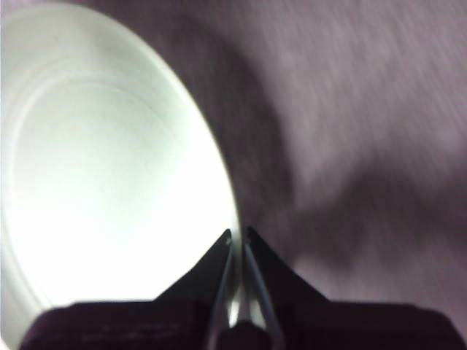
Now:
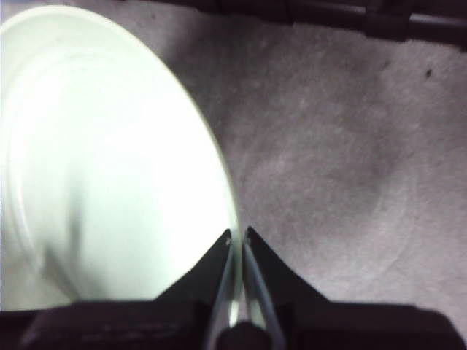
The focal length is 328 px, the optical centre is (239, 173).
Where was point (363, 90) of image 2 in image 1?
out of view
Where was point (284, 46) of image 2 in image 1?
out of view
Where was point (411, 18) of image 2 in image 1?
out of view
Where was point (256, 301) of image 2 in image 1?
on the gripper
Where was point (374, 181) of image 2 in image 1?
out of view
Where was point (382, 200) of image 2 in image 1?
out of view
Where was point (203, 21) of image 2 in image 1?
out of view
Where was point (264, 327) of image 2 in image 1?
on the gripper
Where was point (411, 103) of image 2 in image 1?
out of view
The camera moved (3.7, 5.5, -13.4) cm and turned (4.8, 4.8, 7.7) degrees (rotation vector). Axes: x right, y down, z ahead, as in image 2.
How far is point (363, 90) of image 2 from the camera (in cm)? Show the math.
Same point in image 1: out of view, so can't triangulate
Estimated depth: about 21.1 cm
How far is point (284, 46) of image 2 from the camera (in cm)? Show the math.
Same point in image 1: out of view, so can't triangulate
Estimated depth: about 23.2 cm
